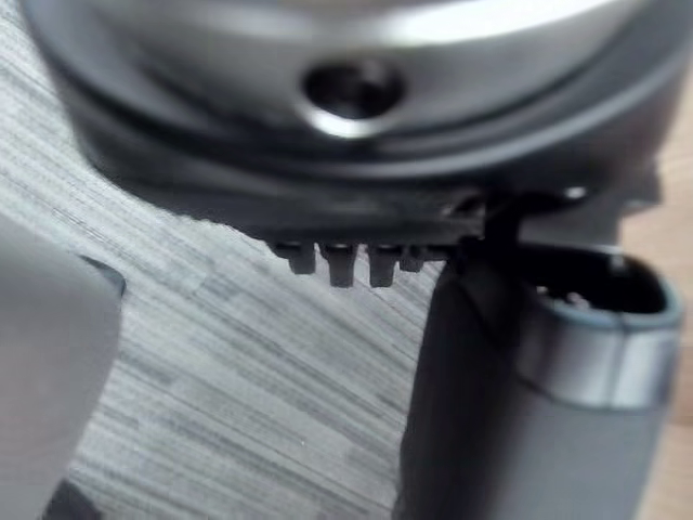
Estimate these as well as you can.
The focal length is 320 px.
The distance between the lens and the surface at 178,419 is 52.7 cm.
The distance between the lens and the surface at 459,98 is 4.3 cm.
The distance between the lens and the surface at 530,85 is 4.1 cm.
